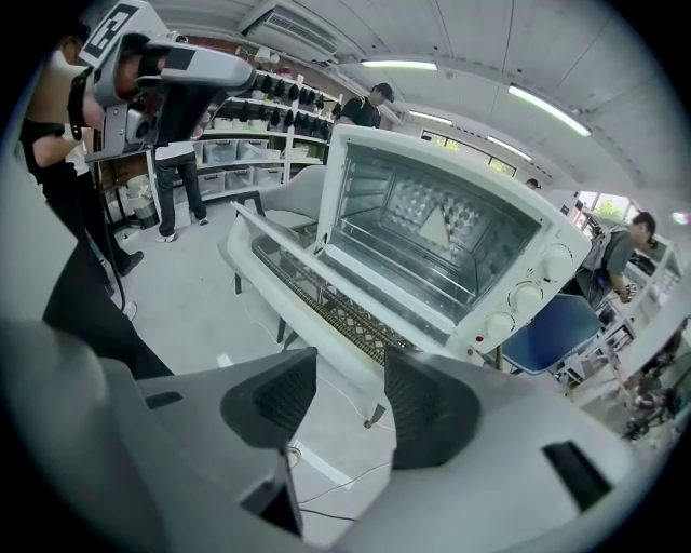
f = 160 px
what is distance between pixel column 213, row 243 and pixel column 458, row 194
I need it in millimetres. The distance is about 1918 mm.
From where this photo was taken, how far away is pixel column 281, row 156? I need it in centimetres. The camera is 241.9 cm from pixel column 281, row 156.
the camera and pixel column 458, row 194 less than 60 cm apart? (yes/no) Yes.
